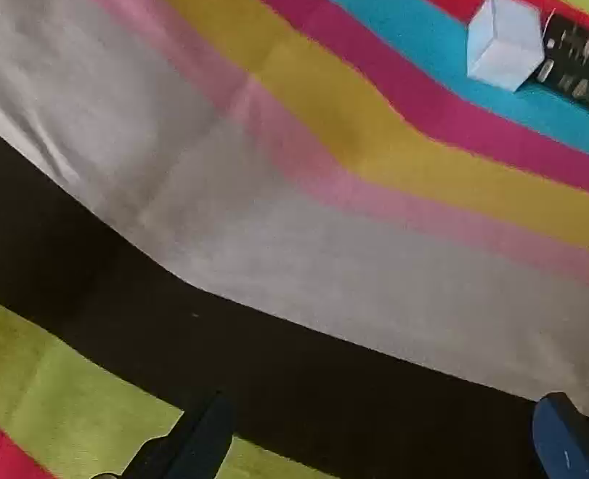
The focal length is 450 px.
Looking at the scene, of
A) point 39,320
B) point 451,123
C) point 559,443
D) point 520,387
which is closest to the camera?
point 559,443

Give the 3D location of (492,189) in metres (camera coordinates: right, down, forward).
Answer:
(0.093, -0.025, 0.196)

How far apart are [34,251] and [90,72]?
7.1 cm

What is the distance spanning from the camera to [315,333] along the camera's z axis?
0.492ft

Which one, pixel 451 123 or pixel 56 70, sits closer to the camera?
pixel 56 70

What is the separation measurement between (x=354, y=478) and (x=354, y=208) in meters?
0.112

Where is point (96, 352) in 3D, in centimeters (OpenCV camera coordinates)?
(-7.4, 3.9, 14.9)

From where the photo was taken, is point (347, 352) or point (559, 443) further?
point (347, 352)

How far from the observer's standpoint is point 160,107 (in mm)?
171

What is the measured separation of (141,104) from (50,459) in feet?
0.437

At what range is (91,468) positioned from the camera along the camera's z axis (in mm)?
119

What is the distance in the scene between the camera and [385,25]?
0.830 feet

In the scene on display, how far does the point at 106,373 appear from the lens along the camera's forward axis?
0.143 meters

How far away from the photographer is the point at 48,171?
15.1cm

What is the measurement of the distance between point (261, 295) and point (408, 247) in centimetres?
6.1

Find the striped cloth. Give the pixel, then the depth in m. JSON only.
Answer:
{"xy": [316, 219], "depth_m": 0.187}

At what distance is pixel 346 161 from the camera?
0.211 metres

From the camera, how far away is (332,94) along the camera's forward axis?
218 mm
